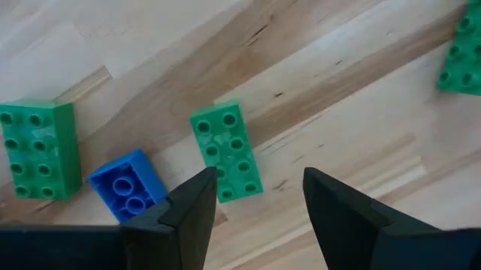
Operator: Could a small rightward step, from the camera's view, help line the gripper up with the blue brick @ (x=127, y=185)?
Robot: no
Operator: To wedge a folded napkin into the gap between the green brick @ (x=226, y=151) and the blue brick @ (x=127, y=185), which side of the blue brick @ (x=127, y=185) should it go against, from the camera's view: right or left?
Robot: right
